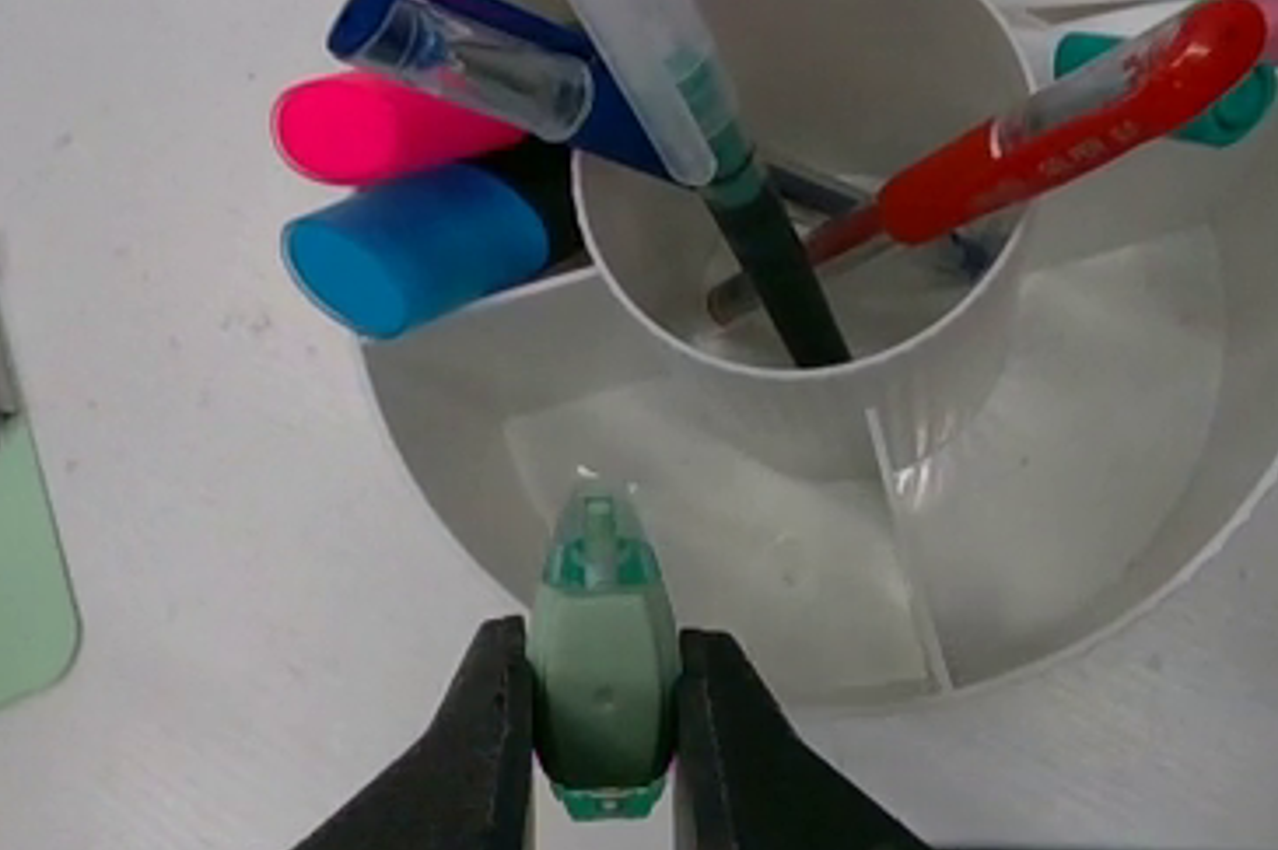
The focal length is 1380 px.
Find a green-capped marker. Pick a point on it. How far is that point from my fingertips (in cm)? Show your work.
Where the fingertips would meet: at (604, 663), depth: about 14.9 cm
Green-capped marker: at (603, 631), depth: about 12.5 cm
Forward = object depth - fingertip depth = 12.5 - 14.9 = -2.4 cm
Right of the fingertips: about 0.0 cm
Down from the fingertips: about -0.7 cm
Distance = sqrt(forward^2 + right^2 + down^2) = sqrt((-2.4)^2 + 0.0^2 + (-0.7)^2) = 2.5 cm
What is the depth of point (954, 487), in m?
0.278
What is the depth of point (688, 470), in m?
0.286
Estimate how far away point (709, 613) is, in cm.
28.3
